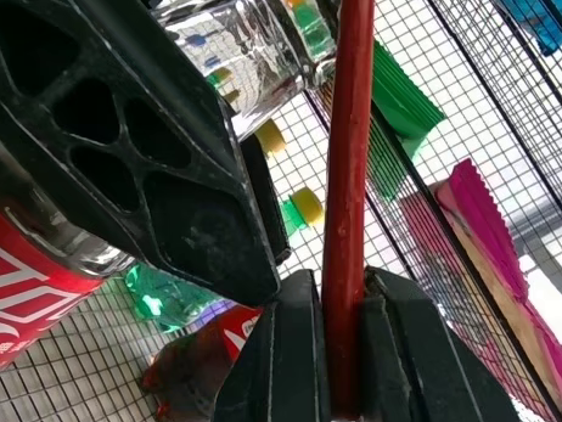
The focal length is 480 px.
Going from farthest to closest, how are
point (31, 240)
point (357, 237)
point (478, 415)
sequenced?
1. point (31, 240)
2. point (357, 237)
3. point (478, 415)

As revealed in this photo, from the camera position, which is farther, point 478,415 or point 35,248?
point 35,248

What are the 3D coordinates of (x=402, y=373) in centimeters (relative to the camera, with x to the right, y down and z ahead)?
(1.7, 2.3, 6.6)

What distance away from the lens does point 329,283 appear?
0.261 feet

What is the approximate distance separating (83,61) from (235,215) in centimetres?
3.1

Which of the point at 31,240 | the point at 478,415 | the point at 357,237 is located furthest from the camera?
the point at 31,240

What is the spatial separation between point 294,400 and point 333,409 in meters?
0.017

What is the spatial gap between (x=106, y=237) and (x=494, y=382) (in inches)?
2.45

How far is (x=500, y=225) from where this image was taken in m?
0.228

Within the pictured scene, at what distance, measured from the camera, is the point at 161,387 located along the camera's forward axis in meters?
0.330

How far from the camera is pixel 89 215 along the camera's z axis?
0.075 meters

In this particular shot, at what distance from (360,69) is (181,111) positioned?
0.117ft

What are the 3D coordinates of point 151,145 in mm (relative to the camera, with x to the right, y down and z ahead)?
(-19, -10, 71)

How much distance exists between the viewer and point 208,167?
0.073 metres

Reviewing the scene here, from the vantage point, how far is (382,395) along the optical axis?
0.063 metres

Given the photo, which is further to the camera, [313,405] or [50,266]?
[50,266]

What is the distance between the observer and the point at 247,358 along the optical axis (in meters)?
0.070

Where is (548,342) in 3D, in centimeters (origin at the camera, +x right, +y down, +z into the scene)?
(13.1, 6.4, 22.9)

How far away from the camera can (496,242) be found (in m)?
0.228

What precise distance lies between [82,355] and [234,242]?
0.819 feet

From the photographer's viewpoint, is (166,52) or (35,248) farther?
(35,248)

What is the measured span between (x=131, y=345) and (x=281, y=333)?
30.8 cm

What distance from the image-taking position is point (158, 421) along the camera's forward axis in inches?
12.67
